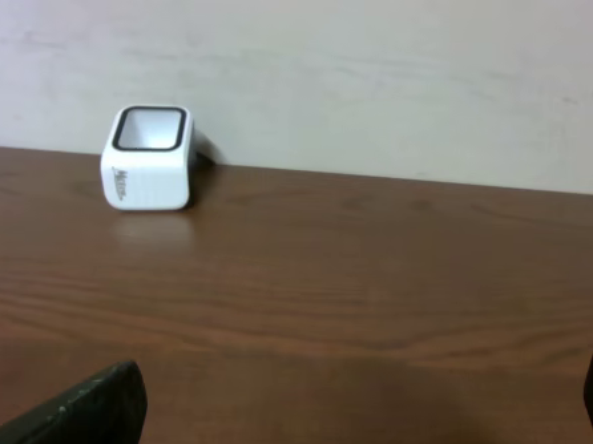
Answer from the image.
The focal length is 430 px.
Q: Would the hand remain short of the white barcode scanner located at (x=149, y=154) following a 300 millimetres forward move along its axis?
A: Yes.
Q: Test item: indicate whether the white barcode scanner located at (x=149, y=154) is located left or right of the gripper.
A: Left.
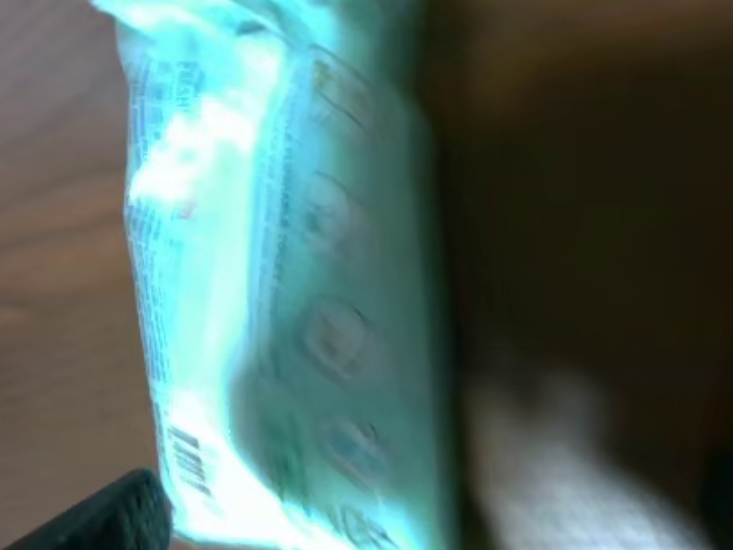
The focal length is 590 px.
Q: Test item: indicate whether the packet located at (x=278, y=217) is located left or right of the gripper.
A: Left.
